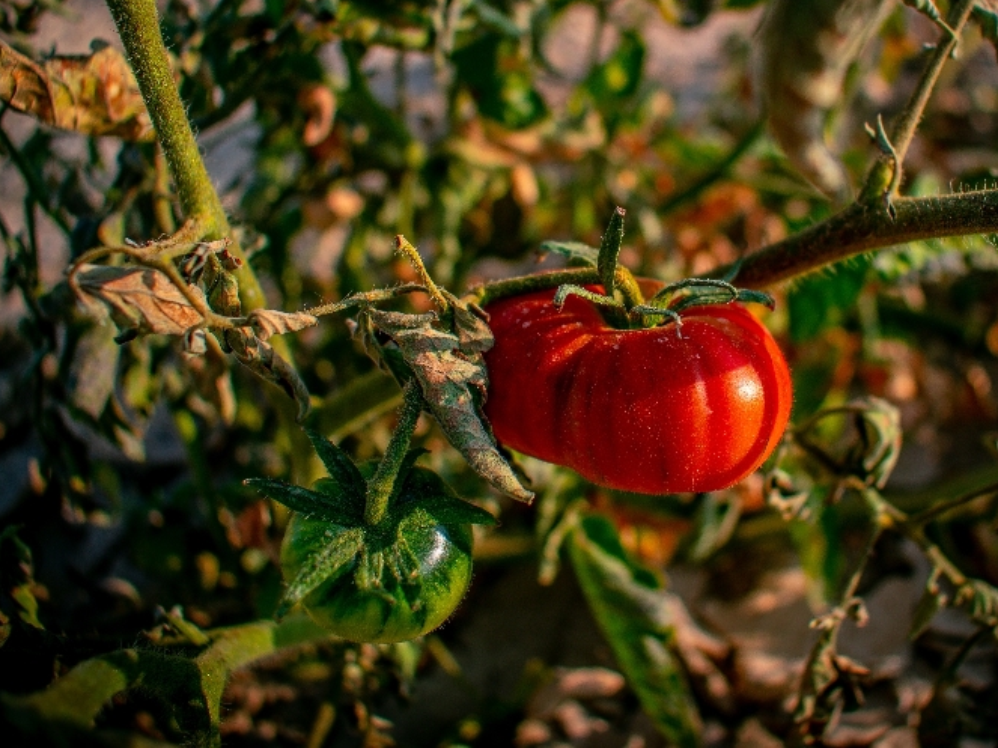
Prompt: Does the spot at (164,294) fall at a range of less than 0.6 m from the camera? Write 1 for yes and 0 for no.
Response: 1

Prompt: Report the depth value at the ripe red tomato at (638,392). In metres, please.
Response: 0.257

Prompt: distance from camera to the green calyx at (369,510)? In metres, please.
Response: 0.257

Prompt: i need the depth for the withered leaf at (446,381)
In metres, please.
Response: 0.249

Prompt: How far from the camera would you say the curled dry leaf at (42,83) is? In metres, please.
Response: 0.276

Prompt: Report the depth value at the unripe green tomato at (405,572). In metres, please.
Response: 0.254

